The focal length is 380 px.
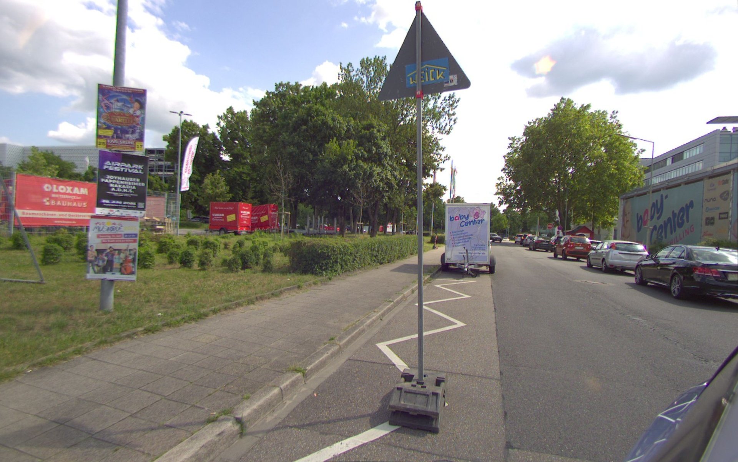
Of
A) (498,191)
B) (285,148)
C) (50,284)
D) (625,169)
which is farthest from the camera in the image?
(498,191)

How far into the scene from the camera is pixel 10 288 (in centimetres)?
611

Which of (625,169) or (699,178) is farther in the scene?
(625,169)

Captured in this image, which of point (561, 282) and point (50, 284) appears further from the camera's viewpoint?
point (561, 282)

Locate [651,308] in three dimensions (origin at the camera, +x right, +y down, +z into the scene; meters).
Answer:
(6.16, 1.68, 8.17)

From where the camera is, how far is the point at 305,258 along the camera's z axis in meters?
9.82

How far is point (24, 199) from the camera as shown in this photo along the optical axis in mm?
13570

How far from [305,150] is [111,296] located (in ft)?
84.5

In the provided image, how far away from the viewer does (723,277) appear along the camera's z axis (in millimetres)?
9118

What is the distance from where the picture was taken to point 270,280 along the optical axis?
830 centimetres

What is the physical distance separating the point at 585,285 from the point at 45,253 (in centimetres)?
1429

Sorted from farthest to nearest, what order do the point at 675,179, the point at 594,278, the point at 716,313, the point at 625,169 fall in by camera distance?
the point at 625,169
the point at 675,179
the point at 594,278
the point at 716,313

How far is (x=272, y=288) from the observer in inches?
298

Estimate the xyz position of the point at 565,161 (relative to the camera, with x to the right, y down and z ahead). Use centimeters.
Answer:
(2823, -878, 5357)

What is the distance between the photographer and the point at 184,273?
8.63 metres

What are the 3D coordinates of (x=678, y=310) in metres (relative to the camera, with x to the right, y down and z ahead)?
(6.70, 1.71, 8.12)

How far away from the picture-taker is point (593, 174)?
55.5 metres

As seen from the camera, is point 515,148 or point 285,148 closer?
point 285,148

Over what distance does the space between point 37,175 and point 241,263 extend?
33.6 feet

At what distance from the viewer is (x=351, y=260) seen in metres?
11.5

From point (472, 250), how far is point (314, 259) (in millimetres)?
6272

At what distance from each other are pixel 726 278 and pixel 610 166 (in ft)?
171

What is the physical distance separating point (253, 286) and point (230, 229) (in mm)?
20153
